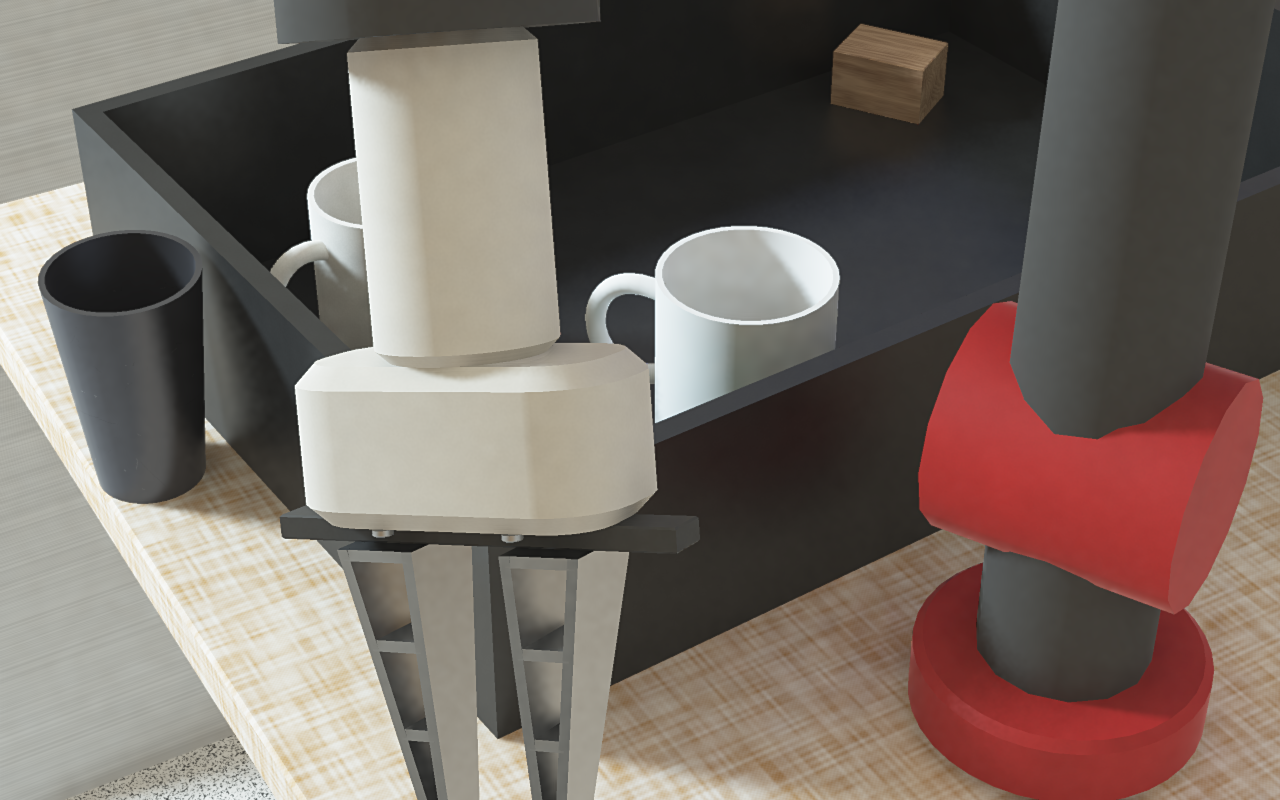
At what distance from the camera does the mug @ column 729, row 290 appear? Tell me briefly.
Somewhere near 1111 mm.

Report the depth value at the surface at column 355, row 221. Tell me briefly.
Somewhere near 1130 mm.

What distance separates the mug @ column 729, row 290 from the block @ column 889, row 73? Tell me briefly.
Around 297 mm, point to point.

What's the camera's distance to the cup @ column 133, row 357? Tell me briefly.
1002 mm from the camera.

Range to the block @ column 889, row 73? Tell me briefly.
It's 1349 mm away.

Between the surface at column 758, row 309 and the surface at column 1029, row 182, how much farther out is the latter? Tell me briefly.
Around 185 mm, I think.

